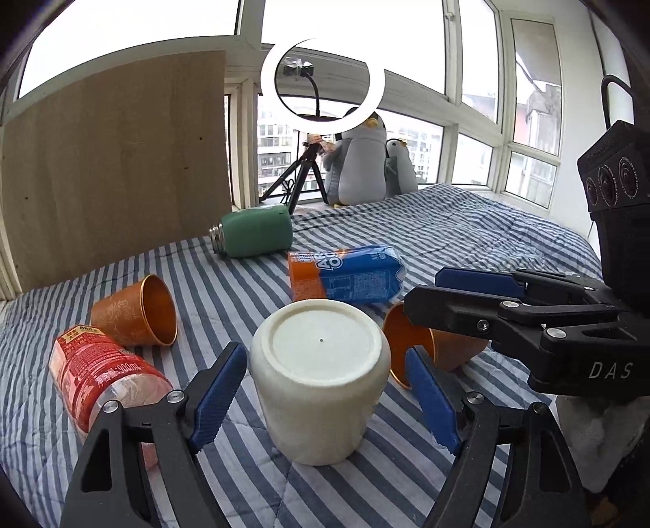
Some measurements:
**Between the claim that the white cup at <319, 354> is further left than the orange cup at <138, 314> and the claim that the orange cup at <138, 314> is further left than the white cup at <319, 354>, which is correct, the first claim or the second claim?**
The second claim.

**If the arm must grab whichever item is horizontally nearer the left edge of the image, which does it take, the green flask at <263, 230> or the orange cup at <138, 314>?**
The orange cup.

**A rangefinder aimed at the white cup at <319, 354> accidentally measured the orange cup at <138, 314> instead. Is the resulting reading for the white cup at <319, 354> too high or too low?**
Too high.

**By the rule that equal-sized things look smaller with distance, which of two equal-sized objects at these positions would seem smallest, the white cup at <319, 354> or the green flask at <263, 230>?**
The green flask.

